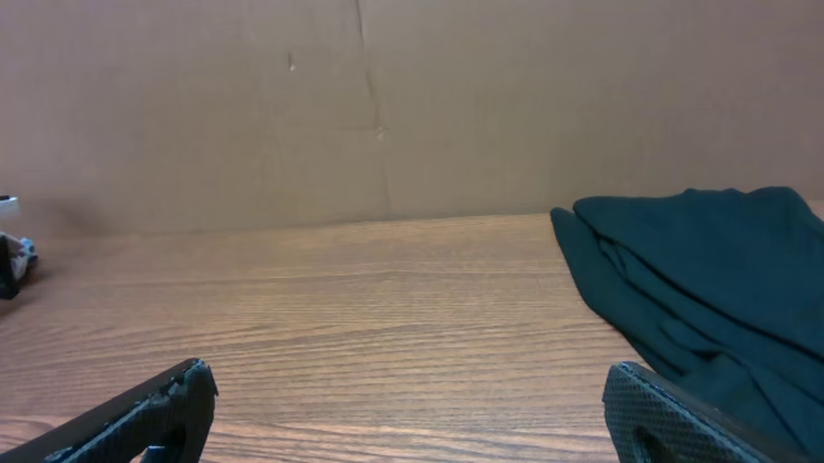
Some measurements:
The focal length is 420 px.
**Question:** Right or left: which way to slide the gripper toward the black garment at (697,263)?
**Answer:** right

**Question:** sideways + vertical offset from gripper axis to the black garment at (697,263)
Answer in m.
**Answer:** 0.289 meters to the right, 0.132 meters down

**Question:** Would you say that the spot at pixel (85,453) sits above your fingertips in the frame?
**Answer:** no

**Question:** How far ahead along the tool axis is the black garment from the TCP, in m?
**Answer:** 0.296 meters

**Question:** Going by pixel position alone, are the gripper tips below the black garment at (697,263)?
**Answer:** yes

